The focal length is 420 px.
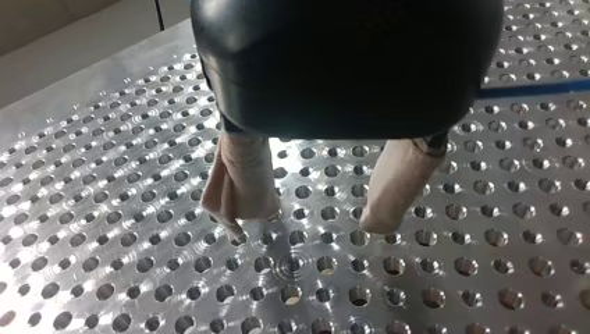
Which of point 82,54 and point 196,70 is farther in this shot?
point 82,54

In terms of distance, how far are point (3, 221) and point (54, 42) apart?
2.244m

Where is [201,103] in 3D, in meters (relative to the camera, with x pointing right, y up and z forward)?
(-0.066, 0.051, 0.282)

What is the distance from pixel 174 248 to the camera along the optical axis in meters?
0.202

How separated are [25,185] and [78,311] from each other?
0.107 meters

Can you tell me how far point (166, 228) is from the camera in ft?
0.693

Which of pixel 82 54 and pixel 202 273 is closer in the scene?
pixel 202 273

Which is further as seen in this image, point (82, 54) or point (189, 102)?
point (82, 54)

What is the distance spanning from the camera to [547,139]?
0.692ft

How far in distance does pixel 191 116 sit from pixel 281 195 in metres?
0.098

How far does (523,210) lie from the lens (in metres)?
0.186

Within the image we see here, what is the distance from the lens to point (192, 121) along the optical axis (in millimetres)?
269

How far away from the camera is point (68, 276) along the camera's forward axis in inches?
7.91

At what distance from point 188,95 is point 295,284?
0.555 ft

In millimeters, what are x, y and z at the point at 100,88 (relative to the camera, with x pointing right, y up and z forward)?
(-148, 68, 315)

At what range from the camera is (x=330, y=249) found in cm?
18.8

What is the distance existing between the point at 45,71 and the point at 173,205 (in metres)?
2.041

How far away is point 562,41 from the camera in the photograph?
26.5 cm

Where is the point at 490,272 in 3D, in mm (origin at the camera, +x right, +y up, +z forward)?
(76, -37, 169)

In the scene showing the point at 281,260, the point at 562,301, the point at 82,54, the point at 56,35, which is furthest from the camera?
the point at 56,35

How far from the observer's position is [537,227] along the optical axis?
17.9 cm

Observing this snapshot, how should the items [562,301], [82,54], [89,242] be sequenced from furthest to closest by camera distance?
[82,54] > [89,242] > [562,301]

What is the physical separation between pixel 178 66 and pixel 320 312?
230 mm
